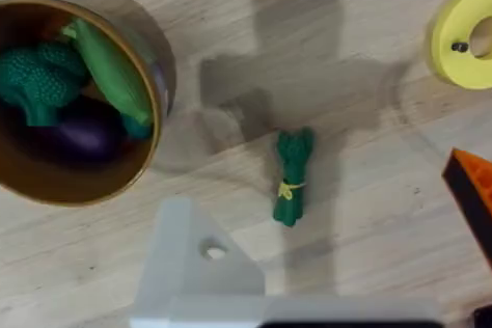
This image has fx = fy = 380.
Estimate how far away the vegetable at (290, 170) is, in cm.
38.0
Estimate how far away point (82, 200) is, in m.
0.290
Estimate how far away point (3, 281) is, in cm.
39.8
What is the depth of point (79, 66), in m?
0.288
